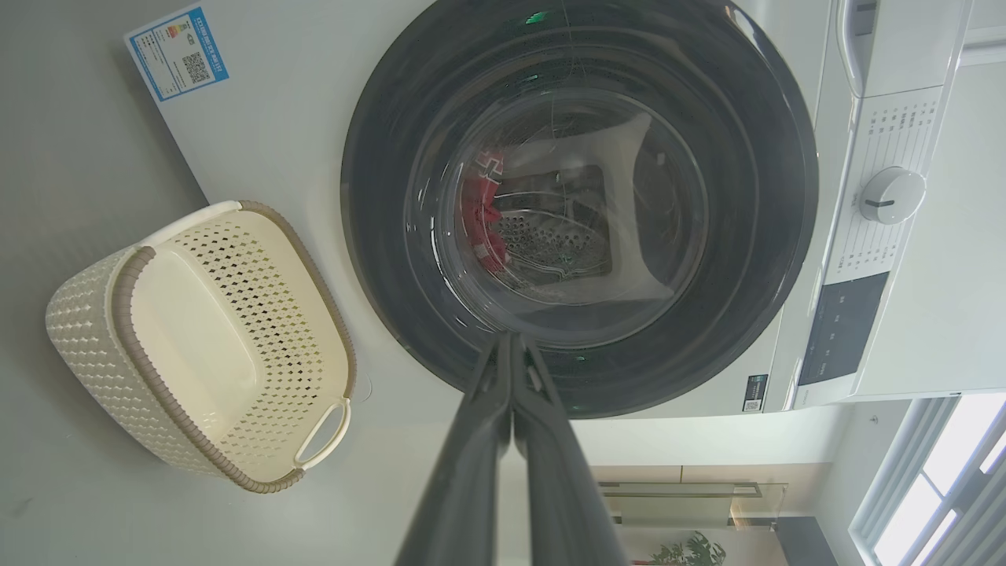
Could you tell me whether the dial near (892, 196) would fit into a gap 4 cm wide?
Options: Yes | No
No
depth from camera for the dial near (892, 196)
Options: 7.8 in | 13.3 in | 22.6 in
13.3 in
